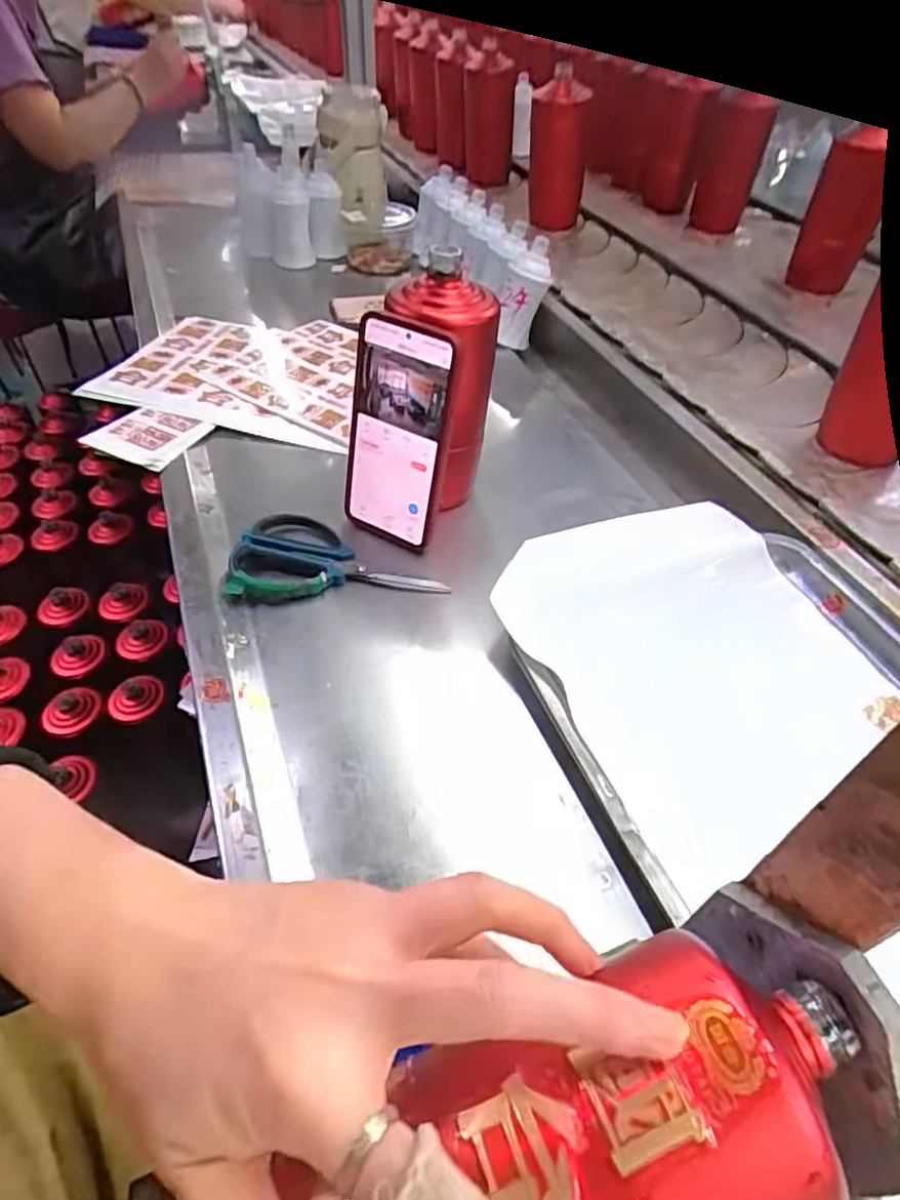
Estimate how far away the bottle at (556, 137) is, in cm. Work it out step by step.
Edge pixels: (563, 61), (555, 232)
Real span across the view: about 26.9 cm
Span in the image = sqrt((563 - 555)^2 + (232 - 61)^2) = 171 px
Focal length: about 660 px
Depth = focal length * real span / span in the image = 660 * 26.9 / 171 = 103.8 cm
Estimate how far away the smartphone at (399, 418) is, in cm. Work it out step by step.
Edge pixels: (408, 322), (389, 541)
Real span across the view: about 16.7 cm
Span in the image = sqrt((408 - 389)^2 + (541 - 322)^2) = 220 px
Depth = focal length * real span / span in the image = 660 * 16.7 / 220 = 50.1 cm
